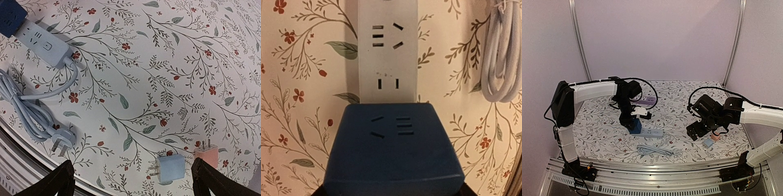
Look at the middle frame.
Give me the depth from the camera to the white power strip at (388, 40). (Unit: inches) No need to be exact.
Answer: About 4 in from the camera.
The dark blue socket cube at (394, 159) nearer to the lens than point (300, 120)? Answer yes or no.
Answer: yes
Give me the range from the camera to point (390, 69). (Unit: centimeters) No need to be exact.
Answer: Roughly 12 cm.
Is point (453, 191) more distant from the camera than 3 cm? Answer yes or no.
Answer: yes
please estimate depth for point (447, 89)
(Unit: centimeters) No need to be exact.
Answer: It's 16 cm away.
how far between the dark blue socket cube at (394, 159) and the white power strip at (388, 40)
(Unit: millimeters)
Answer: Somewhere around 81 mm.
